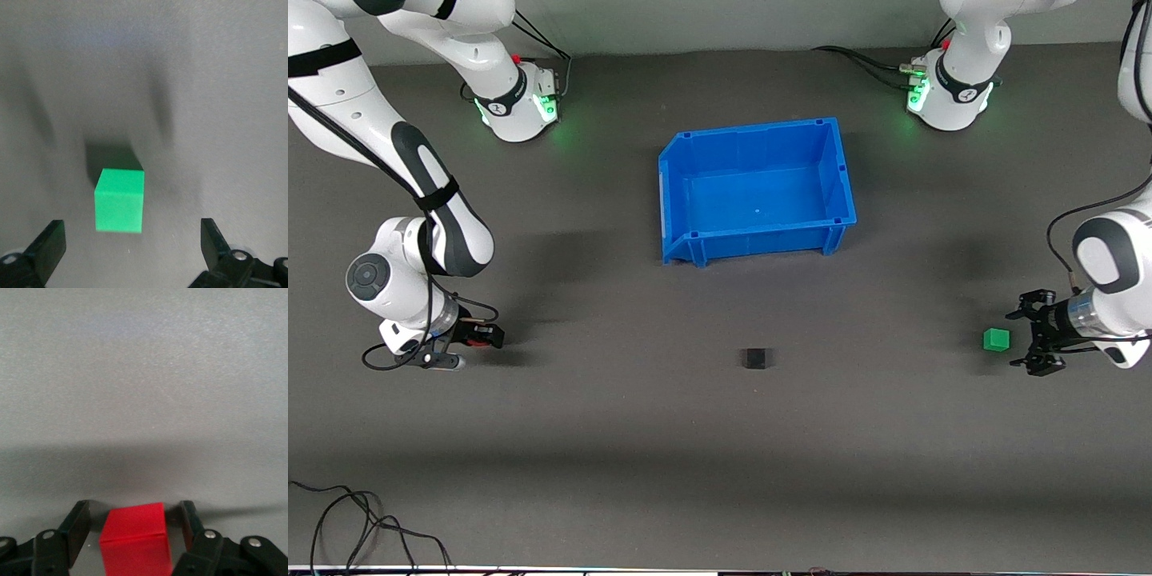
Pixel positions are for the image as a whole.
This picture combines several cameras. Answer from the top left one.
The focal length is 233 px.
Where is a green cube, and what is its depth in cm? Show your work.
Location: (119, 200)
Edges: (117, 232), (120, 168)
Apparent size = sqrt((120 - 117)^2 + (232 - 168)^2) = 64 px
Real size: about 4.8 cm
Distance from the camera = focal length * real size / apparent size = 233 * 4.8 / 64 = 17.5 cm
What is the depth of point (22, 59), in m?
0.16
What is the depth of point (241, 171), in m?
0.19
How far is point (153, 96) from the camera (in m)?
0.17
